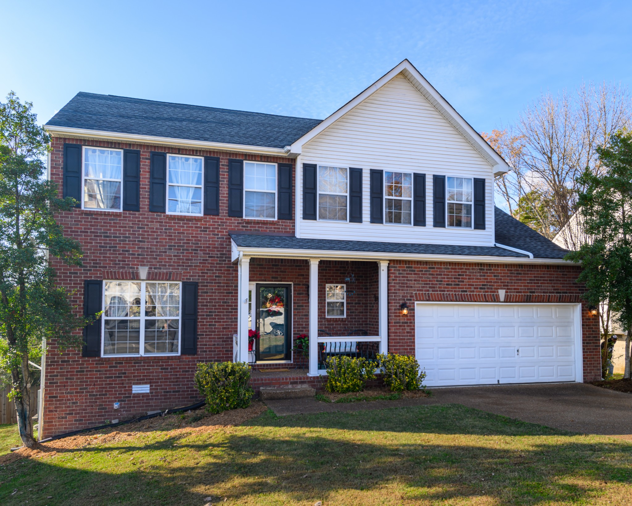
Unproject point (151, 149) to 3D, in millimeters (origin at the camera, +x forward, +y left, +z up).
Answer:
(10875, 3852, 2411)

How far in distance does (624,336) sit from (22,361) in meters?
19.3

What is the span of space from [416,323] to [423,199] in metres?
3.40

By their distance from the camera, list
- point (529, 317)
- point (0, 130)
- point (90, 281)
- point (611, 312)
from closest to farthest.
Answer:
1. point (0, 130)
2. point (90, 281)
3. point (529, 317)
4. point (611, 312)

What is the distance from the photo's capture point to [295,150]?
37.5 feet

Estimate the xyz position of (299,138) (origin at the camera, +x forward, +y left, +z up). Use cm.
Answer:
(1165, 41, 287)

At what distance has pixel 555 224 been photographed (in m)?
22.7

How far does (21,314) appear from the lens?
28.2 ft

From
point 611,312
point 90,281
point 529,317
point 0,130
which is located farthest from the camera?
point 611,312

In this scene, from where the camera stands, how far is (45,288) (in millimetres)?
8898

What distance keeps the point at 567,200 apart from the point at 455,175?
11.4m

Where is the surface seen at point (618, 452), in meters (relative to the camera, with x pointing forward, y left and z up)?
(6.24, -4.06, -2.67)

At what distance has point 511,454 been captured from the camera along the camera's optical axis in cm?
625

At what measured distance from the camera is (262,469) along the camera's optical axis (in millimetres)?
6094

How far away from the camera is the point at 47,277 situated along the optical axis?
29.6ft

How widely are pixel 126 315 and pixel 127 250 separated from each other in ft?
4.86

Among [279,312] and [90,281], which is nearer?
[90,281]

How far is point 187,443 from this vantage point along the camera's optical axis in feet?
24.8

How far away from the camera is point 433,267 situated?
1151 centimetres

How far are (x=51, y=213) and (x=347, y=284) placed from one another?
7.15 meters

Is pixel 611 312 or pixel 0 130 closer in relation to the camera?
pixel 0 130

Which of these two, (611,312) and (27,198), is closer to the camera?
(27,198)

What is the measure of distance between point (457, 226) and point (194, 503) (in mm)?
9825
